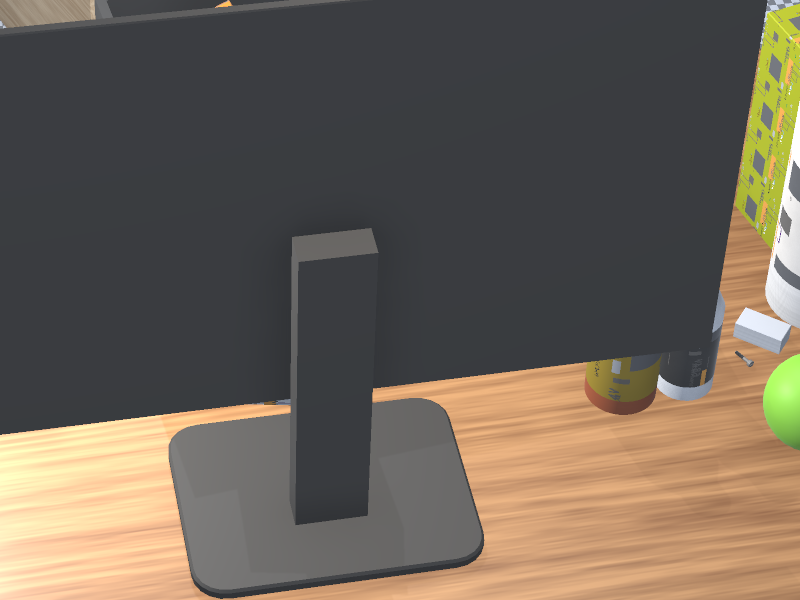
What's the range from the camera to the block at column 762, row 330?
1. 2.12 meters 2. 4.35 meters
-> 1
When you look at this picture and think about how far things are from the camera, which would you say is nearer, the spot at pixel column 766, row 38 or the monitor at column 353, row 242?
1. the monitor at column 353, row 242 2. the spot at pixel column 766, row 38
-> 1
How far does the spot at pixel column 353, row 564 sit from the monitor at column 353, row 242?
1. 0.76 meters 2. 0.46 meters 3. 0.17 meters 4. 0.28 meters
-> 4
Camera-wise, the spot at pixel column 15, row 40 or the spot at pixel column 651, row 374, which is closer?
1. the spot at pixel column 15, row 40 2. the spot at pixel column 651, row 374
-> 1
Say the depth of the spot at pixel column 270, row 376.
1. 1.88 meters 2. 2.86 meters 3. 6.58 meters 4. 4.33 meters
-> 1
